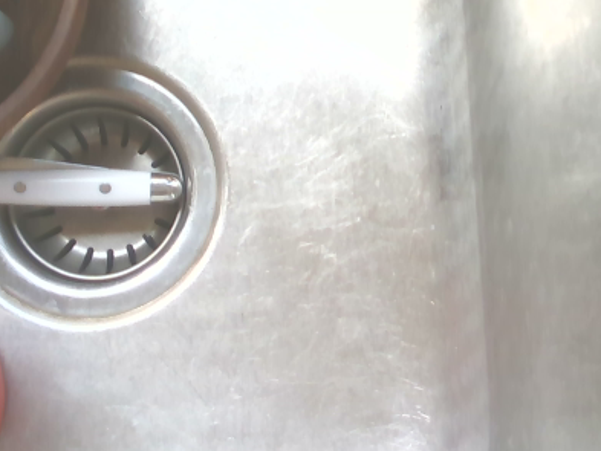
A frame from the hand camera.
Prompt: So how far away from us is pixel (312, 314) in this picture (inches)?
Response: about 15 inches

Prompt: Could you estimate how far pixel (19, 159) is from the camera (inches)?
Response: about 15 inches

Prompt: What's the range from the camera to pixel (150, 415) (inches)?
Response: about 15 inches

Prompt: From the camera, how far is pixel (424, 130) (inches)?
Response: about 15 inches

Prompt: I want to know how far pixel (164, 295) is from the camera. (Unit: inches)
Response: about 15 inches

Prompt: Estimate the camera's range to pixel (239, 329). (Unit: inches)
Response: about 15 inches

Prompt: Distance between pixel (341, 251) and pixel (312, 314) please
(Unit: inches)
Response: about 1 inch

